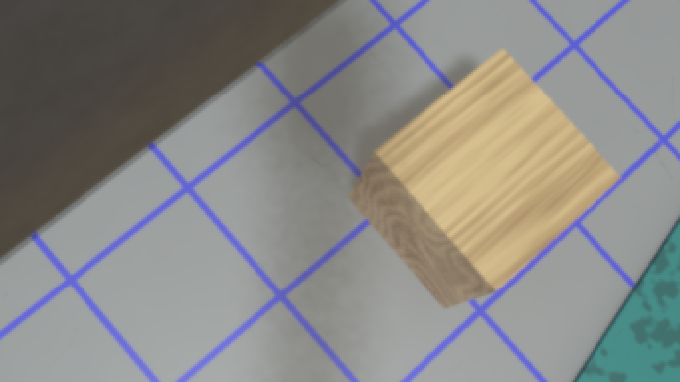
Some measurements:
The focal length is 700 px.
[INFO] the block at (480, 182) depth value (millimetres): 151
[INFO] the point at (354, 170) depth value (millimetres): 189
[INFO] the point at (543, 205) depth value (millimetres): 152
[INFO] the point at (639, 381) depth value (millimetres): 182
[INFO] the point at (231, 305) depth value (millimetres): 175
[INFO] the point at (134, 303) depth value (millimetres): 172
